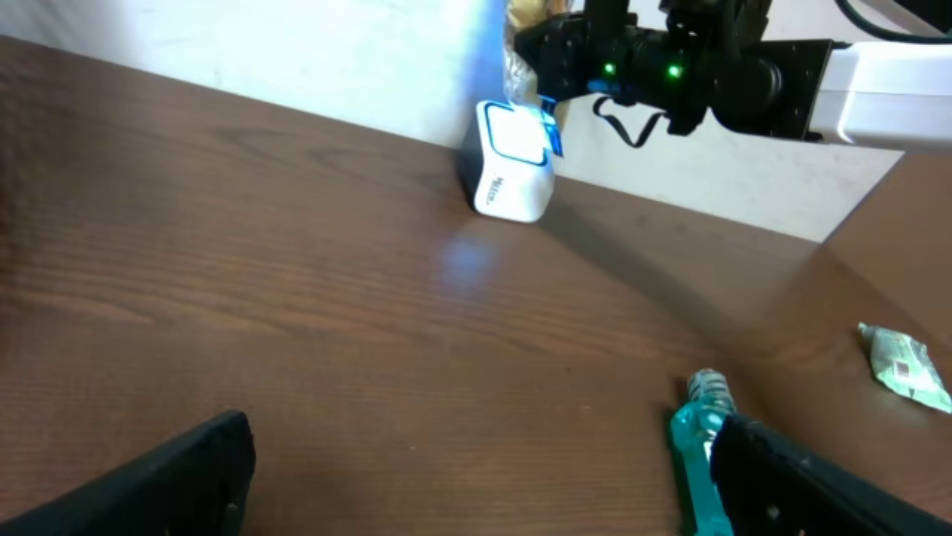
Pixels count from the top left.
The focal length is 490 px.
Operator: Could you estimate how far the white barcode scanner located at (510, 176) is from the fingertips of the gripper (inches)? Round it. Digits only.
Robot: 17
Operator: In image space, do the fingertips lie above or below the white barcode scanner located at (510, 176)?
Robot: below
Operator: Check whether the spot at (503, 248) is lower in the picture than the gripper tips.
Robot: no
